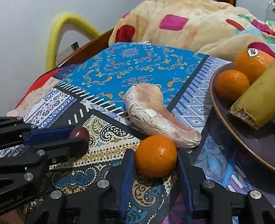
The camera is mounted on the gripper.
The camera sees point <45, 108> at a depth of 0.20 metres.
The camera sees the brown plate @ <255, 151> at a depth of 0.10 metres.
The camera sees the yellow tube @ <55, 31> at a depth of 0.93 metres.
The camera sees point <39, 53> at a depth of 0.92 metres.
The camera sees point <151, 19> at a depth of 0.54 metres.
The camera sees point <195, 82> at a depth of 0.20 metres.
